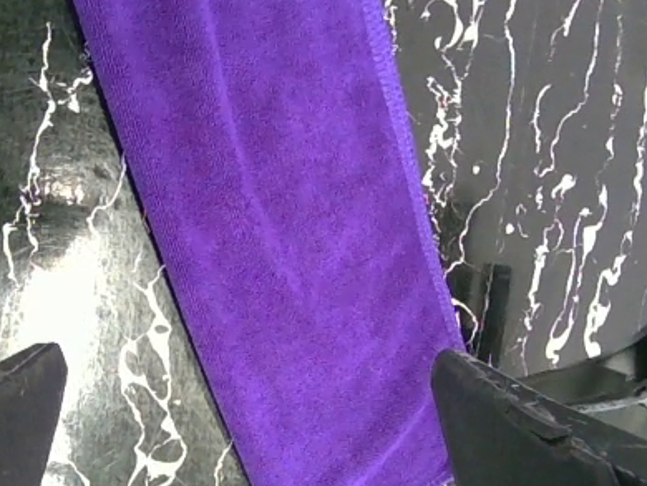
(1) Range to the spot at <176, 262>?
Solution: 28.2 cm
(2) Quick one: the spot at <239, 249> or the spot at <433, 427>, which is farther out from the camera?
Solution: The spot at <433, 427>
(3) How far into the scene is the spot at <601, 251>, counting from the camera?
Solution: 46.4 cm
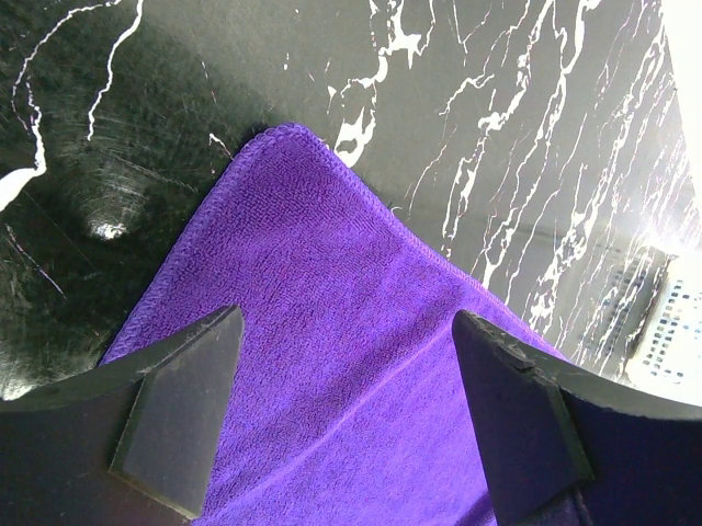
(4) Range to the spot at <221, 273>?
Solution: 15.8 cm
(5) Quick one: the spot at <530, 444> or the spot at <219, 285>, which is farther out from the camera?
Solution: The spot at <219, 285>
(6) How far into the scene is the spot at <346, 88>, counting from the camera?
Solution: 17.2 cm
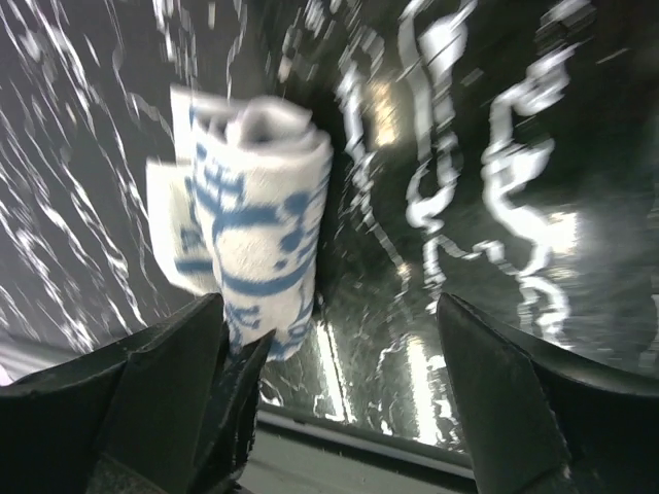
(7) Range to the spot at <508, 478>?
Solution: 9.0 cm
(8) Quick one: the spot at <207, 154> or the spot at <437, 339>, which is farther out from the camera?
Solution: The spot at <437, 339>
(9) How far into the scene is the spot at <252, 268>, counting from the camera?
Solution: 19.6 cm
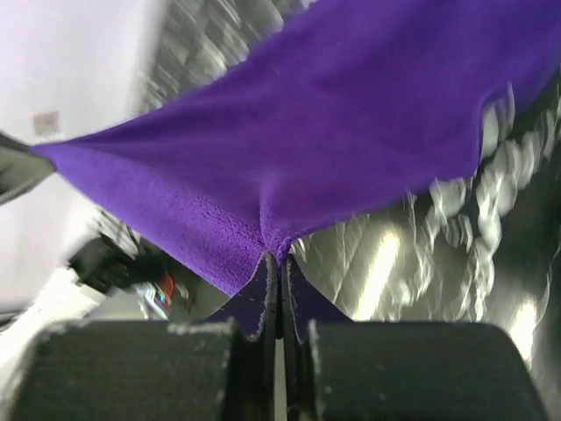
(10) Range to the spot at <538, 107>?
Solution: 29.6 cm
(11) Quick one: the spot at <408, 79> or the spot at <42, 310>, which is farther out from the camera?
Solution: The spot at <42, 310>
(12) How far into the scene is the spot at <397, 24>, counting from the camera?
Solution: 32.0 cm
